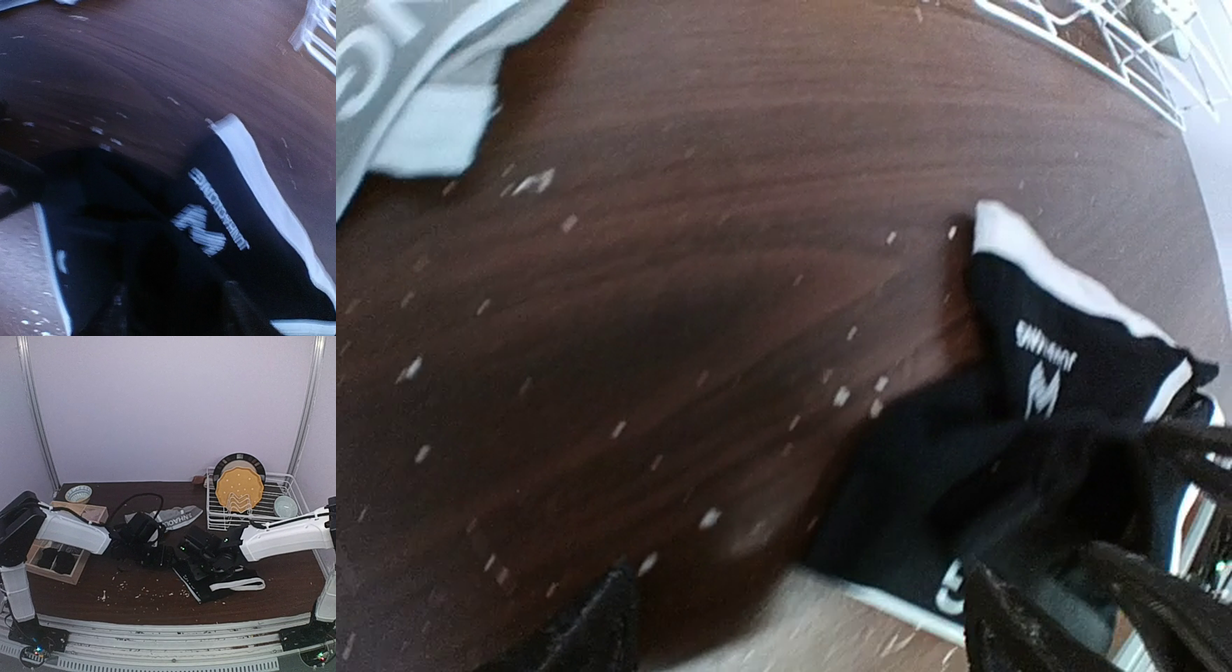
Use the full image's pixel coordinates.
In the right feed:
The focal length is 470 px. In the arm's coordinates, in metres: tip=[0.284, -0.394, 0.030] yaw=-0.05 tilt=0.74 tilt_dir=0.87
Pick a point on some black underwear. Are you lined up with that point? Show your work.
Black underwear: at (1036, 379)
Going straight down, the gripper lands at: (763, 563)
Gap right in the picture ≈ 0.099 m
Gap up in the picture ≈ 0.048 m
Picture right, in the arm's axes = (cos(yaw), sin(yaw)) = (cos(-0.05), sin(-0.05)) = (0.999, -0.050)
Picture up, in the arm's axes = (-sin(yaw), cos(yaw)) = (0.050, 0.999)
Move = gap right × picture right + gap up × picture up = 0.099 × (0.999, -0.050) + 0.048 × (0.050, 0.999) = (0.101, 0.043) m
New position = tip + move = (0.284, -0.394) + (0.101, 0.043) = (0.385, -0.351) m
Distance to move = √(0.101² + 0.043²) = 0.110 m
Lined up (within 0.02 m)? 0.110 ≥ 0.02, so no
